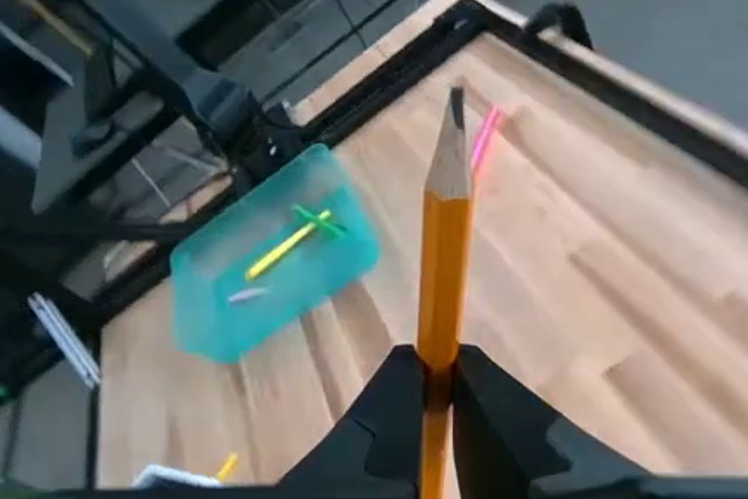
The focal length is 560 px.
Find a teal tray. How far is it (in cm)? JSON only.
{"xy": [221, 327], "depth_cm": 69.6}
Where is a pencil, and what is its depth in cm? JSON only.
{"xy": [448, 197], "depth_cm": 8.3}
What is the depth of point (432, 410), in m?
0.094
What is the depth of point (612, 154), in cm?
55.1
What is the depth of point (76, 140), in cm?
117.3
